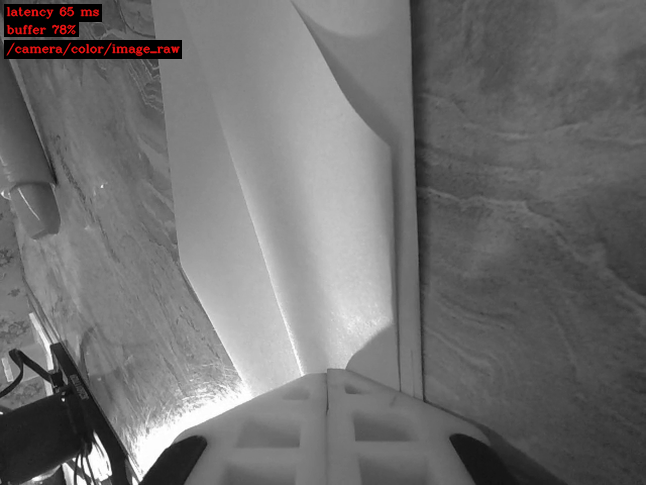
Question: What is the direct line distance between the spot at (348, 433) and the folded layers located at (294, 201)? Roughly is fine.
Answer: about 5 cm

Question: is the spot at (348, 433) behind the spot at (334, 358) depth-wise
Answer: no

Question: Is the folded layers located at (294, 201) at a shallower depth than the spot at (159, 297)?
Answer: yes

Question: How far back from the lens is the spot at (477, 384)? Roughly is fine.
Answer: about 7 cm

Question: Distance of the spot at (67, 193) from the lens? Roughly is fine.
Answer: about 26 cm

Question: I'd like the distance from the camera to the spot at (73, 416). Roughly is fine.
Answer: about 35 cm

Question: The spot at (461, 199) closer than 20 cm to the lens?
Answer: yes

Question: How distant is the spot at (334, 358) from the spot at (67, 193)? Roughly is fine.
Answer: about 25 cm

